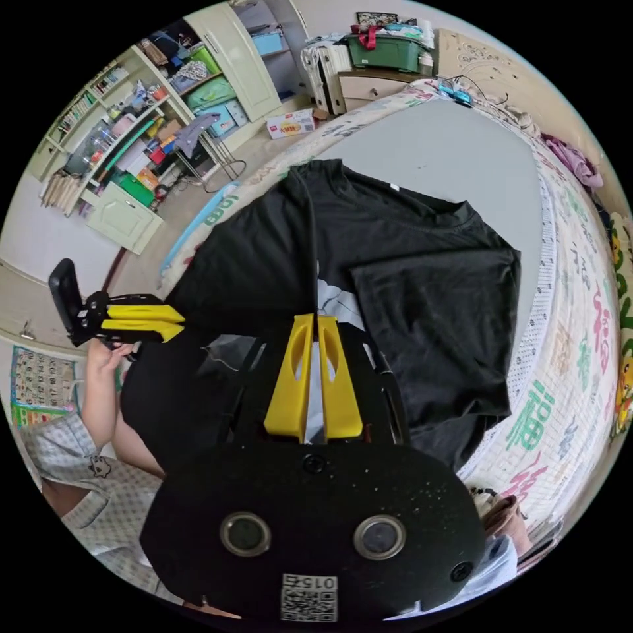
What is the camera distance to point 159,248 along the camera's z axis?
1767 millimetres

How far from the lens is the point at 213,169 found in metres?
1.810

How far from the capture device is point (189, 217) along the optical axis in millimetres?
1722
